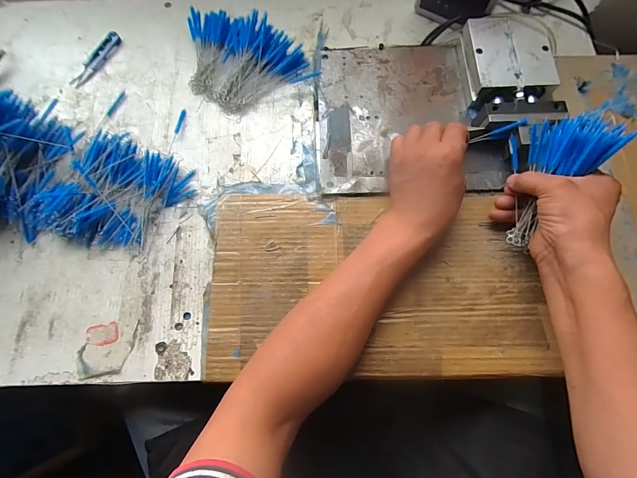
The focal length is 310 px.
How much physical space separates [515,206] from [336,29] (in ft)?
1.200

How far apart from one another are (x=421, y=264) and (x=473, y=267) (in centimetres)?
6.4

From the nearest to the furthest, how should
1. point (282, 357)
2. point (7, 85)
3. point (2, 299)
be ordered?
1. point (282, 357)
2. point (2, 299)
3. point (7, 85)

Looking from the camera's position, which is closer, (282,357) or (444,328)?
(282,357)

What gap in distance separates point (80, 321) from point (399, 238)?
1.236 ft

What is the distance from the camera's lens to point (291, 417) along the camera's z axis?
0.913 ft

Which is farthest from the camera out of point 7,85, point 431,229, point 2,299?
point 7,85

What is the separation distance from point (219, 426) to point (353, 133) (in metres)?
0.357

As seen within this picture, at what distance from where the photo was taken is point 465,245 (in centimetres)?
37.9

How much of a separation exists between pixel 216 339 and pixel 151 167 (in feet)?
0.749

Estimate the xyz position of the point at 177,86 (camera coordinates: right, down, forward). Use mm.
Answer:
(-209, -226, 449)

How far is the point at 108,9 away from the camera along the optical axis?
0.488 m

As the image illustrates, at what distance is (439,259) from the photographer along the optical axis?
1.218 feet

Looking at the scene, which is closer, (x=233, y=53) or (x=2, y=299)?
(x=2, y=299)

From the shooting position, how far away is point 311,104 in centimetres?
43.9

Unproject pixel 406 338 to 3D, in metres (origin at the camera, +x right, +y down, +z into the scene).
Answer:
(0.098, 0.111, 0.354)

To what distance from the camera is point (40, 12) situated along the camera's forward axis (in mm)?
493

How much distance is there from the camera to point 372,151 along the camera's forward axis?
0.406 m

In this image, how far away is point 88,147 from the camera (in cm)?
39.2

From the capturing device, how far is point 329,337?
11.50 inches

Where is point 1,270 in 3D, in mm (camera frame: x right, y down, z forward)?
(-389, 39, 371)

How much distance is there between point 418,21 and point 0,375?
28.36 inches
